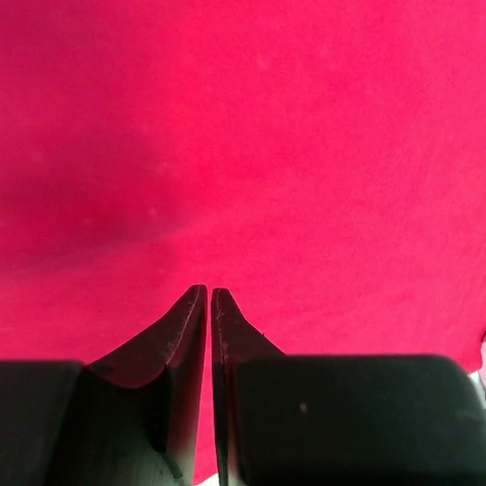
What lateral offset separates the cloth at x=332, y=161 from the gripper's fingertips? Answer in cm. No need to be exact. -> Roughly 6 centimetres right.
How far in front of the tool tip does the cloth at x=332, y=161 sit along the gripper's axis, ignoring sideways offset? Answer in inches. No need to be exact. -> Roughly 3 inches.
